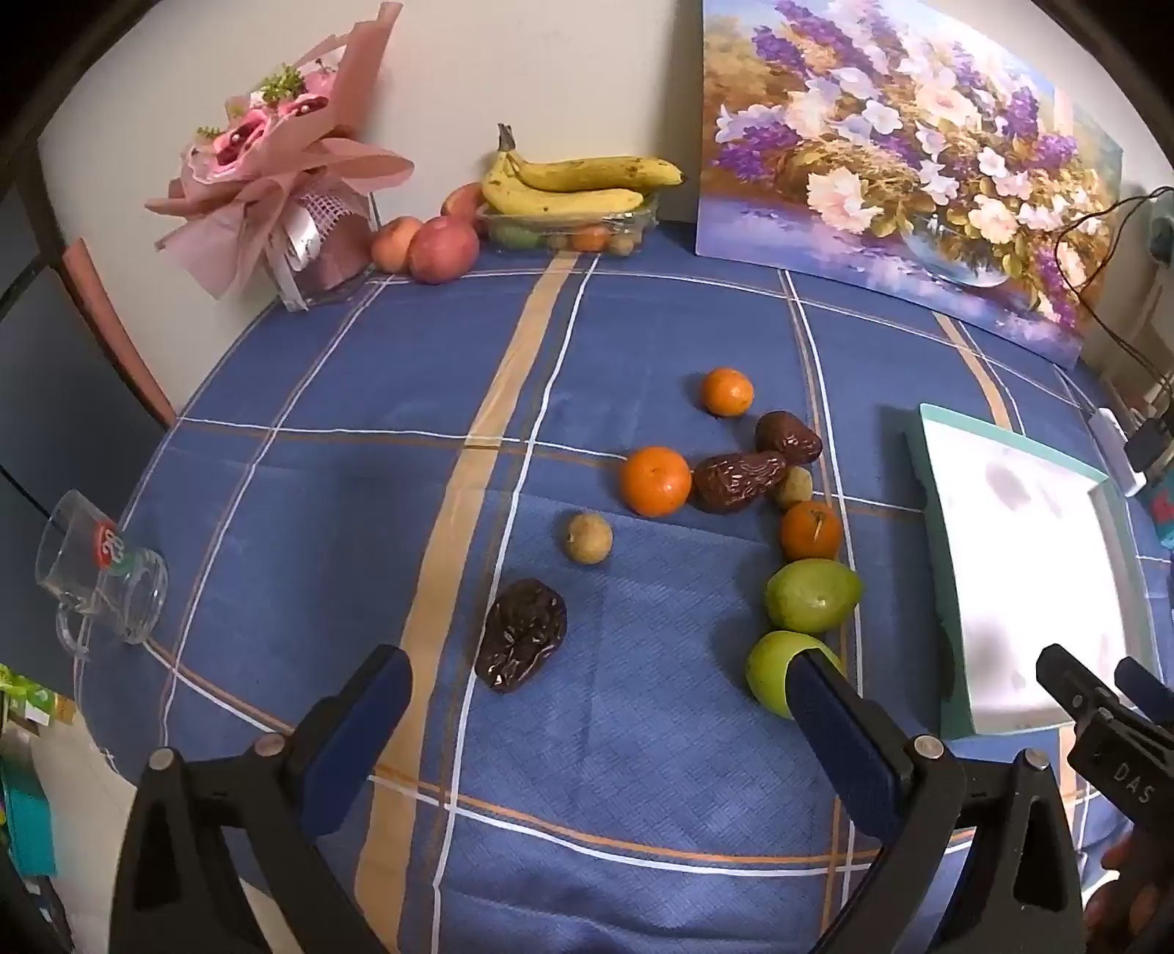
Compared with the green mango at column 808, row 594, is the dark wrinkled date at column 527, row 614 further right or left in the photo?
left
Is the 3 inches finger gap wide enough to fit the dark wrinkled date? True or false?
true
